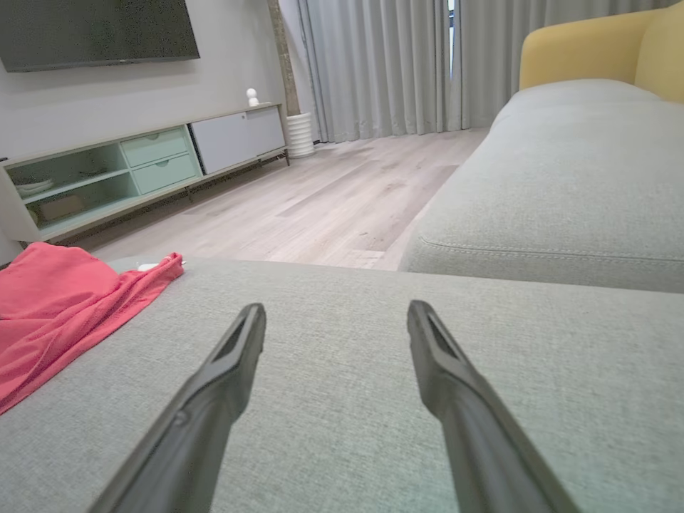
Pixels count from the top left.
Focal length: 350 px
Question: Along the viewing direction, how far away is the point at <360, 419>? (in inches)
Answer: 6.5 inches.

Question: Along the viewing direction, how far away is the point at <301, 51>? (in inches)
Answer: 142.8 inches.

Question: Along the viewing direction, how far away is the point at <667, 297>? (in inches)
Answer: 9.1 inches.

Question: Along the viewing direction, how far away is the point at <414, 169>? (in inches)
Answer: 87.9 inches.

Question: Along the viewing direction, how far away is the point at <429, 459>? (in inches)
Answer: 5.5 inches.

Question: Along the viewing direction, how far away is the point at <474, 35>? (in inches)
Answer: 119.0 inches.

